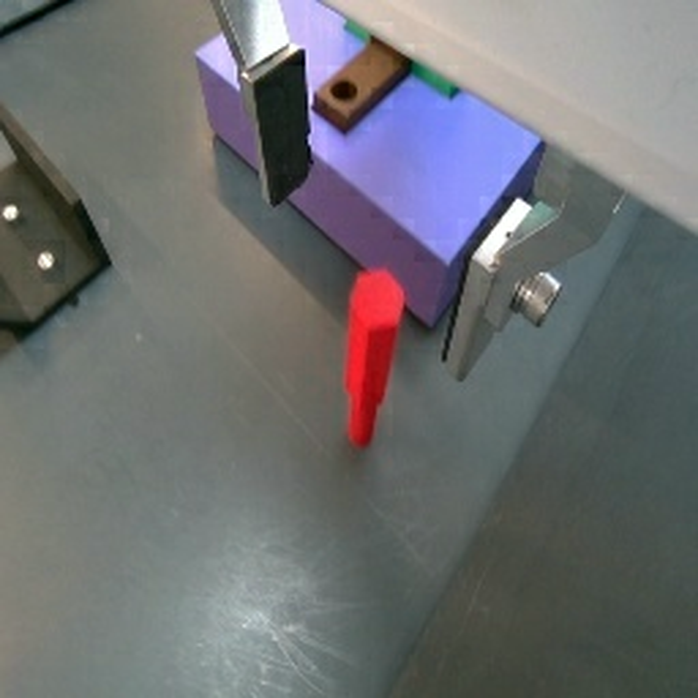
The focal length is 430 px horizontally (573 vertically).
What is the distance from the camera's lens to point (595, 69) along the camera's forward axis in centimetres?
6.1

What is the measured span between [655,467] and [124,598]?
10.19 inches

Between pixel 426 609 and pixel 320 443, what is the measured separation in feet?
0.290

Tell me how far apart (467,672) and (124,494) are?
18.9 cm

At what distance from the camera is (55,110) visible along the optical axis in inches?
14.53

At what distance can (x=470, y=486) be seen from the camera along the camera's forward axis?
244mm

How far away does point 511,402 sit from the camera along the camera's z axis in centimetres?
26.7

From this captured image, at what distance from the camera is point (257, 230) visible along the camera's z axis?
31.8 centimetres

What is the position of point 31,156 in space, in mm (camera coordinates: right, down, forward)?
(-203, -95, 277)

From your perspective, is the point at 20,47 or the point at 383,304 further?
the point at 20,47

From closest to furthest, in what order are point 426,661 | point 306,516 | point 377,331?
point 377,331 < point 426,661 < point 306,516

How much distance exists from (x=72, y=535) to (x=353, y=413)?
0.522ft

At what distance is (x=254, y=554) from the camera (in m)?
0.226

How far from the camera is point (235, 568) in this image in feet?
0.730

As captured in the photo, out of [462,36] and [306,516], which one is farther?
[306,516]

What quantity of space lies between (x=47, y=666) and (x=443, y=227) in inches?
10.47

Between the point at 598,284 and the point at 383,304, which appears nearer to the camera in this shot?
the point at 383,304

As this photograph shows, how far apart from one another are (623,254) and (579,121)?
0.307m

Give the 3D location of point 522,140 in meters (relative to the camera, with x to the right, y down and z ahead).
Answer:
(0.121, -0.105, 0.283)

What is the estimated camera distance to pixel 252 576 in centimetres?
22.1

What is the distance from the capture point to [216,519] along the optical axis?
0.232 meters

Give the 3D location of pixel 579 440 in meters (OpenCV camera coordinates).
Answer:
(0.126, 0.036, 0.223)

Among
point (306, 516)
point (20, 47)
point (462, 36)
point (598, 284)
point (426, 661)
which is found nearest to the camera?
point (462, 36)
